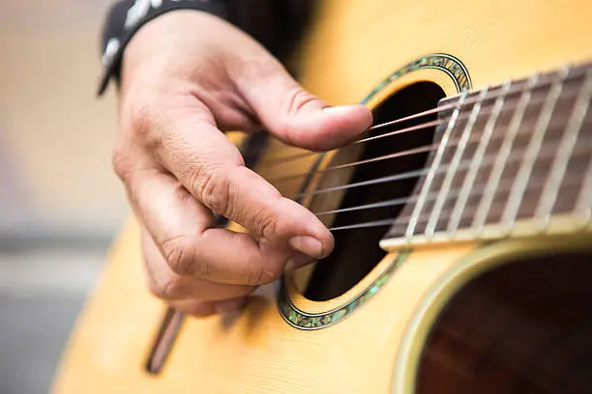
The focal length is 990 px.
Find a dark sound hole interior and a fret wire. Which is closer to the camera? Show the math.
Dark sound hole interior: pixel (367, 239), depth ~ 41.7 cm
Fret wire: pixel (532, 154), depth ~ 30.5 cm
Comparison: 30.5 < 41.7
Closer to the camera: fret wire
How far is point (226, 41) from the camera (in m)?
0.449
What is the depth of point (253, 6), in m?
0.511
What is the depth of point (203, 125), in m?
0.404
